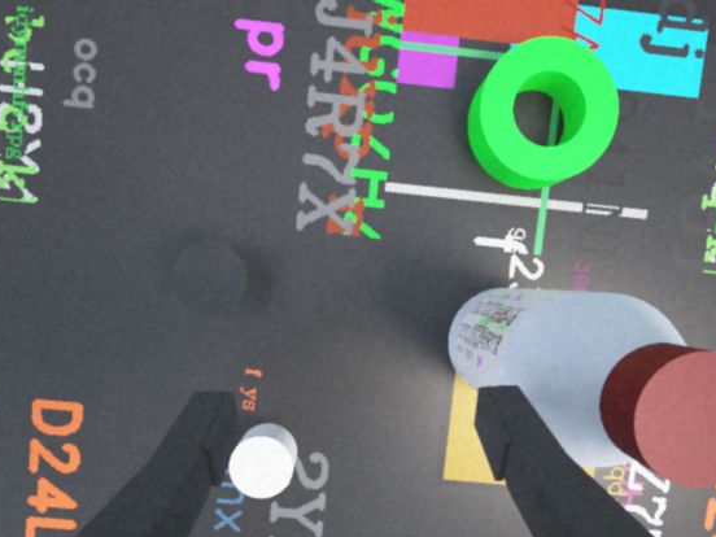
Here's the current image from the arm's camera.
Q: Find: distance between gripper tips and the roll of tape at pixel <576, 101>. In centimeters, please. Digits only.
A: 17.1
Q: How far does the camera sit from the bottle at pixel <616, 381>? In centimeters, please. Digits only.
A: 10.3
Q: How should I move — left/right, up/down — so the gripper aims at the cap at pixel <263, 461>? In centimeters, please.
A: 4.0 left, then 6.9 down
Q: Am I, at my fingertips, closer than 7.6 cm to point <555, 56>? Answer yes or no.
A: No
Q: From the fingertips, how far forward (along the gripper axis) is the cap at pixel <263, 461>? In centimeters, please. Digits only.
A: 5.2
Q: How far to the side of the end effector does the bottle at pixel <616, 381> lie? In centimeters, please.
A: 6.0 right
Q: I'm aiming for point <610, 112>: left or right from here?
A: right
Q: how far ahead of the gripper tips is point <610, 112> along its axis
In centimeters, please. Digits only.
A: 10.9
